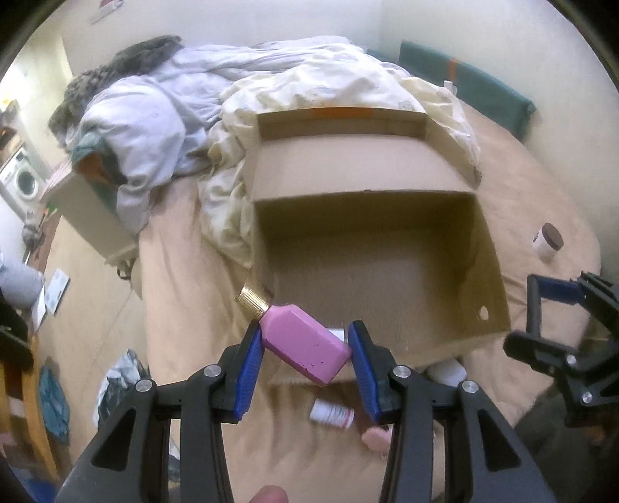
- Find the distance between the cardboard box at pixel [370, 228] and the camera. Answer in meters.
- Approximately 0.326 meters.
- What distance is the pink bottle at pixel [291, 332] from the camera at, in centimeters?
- Around 10.7 centimeters.
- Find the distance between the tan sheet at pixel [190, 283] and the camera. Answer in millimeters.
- The tan sheet at pixel [190, 283] sits about 337 millimeters away.
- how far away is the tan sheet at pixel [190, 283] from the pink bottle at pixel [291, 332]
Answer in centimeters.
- Around 28.8 centimeters, point to point.
